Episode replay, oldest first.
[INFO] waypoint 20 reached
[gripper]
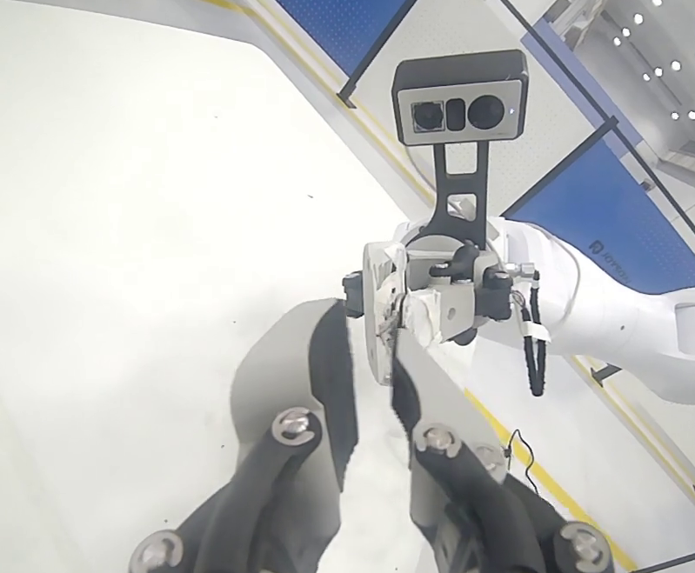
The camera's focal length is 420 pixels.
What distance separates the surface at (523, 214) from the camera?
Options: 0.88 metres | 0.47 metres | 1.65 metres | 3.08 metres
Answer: 3.08 metres
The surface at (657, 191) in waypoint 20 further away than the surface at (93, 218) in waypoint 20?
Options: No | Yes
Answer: Yes
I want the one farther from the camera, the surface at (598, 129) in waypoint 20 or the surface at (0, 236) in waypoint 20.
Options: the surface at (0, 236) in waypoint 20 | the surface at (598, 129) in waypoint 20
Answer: the surface at (598, 129) in waypoint 20
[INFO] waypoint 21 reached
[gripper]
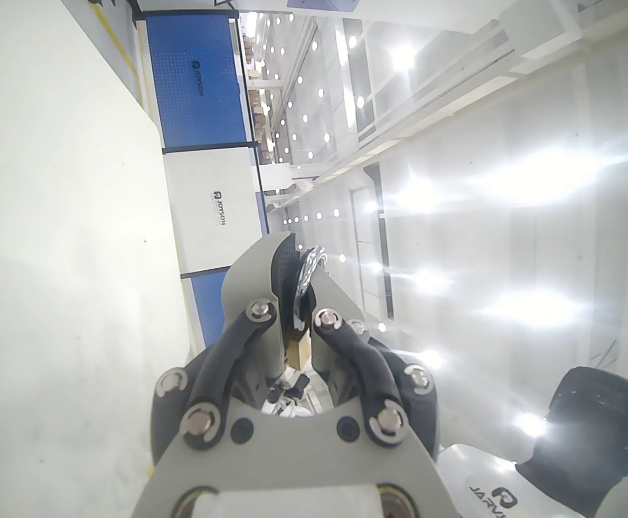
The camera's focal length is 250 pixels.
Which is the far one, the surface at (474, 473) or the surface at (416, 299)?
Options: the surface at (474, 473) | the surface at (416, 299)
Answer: the surface at (416, 299)
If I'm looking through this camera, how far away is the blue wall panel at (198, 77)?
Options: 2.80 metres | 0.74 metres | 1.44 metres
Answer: 2.80 metres
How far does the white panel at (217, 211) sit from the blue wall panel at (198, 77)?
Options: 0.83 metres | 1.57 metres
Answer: 1.57 metres
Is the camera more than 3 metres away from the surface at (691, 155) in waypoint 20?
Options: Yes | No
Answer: Yes
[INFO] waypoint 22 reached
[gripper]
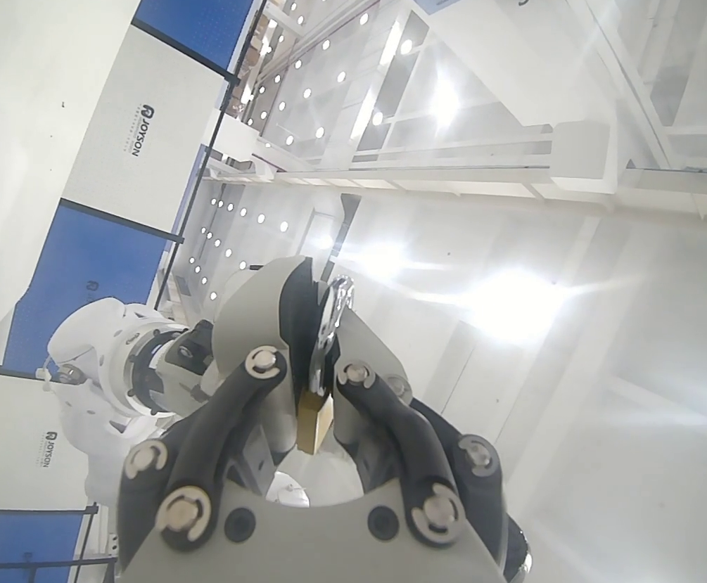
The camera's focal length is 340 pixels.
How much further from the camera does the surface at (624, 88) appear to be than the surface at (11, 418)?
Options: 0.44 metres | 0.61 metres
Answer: 0.61 metres
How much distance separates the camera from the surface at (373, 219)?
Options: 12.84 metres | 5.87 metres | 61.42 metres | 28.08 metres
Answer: 5.87 metres
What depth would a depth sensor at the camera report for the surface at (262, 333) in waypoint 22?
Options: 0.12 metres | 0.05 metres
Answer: 0.12 metres
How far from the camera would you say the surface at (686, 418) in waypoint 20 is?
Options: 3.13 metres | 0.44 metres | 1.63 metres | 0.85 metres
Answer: 3.13 metres
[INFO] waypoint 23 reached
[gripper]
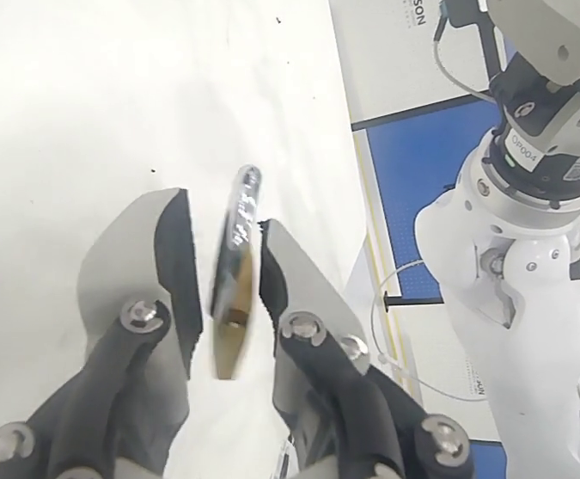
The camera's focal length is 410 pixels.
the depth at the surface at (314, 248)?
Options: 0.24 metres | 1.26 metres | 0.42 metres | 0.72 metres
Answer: 0.42 metres
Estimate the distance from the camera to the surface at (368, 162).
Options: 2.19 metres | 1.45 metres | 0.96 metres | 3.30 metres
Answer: 3.30 metres
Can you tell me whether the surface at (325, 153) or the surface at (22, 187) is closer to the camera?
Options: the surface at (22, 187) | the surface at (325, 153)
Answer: the surface at (22, 187)
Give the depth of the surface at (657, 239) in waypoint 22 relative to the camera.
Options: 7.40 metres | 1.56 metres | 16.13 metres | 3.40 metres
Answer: 3.40 metres
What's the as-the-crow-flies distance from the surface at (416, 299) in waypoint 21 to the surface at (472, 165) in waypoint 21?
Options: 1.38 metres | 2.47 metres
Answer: 2.47 metres
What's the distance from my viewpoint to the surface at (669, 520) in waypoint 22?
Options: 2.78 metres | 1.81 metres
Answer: 2.78 metres
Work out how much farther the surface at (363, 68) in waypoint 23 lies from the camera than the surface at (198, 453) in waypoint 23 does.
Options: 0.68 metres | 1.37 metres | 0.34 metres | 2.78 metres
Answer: 2.78 metres
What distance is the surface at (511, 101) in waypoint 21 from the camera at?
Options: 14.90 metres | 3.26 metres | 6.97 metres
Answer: 3.26 metres
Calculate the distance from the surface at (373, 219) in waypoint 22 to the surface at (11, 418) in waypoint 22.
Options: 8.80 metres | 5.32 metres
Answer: 5.32 metres
